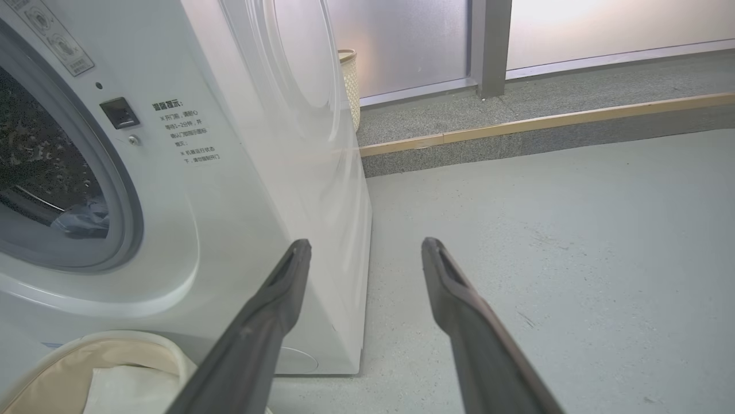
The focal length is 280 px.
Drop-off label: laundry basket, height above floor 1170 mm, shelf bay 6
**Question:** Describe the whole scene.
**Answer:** A white front-loading machine with a round door stands on a pale grey floor, with a cream basket in front of it. Behind it is a raised grey ledge with a wooden edge, a woven basket and frosted panels. Two dark gripper fingers reach in from the bottom of the view.

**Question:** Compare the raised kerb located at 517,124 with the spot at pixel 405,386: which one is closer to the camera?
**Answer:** the spot at pixel 405,386

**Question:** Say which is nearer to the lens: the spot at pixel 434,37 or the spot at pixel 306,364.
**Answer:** the spot at pixel 306,364

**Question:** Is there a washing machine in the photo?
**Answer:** Yes, a white front-loading washing machine is on the left.

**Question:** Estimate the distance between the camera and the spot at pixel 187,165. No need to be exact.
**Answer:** 0.22 m

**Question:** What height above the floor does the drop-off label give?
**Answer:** 1170 mm

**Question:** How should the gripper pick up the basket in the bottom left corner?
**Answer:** Grip it gently by its rim and keep it level so that nothing inside falls out.

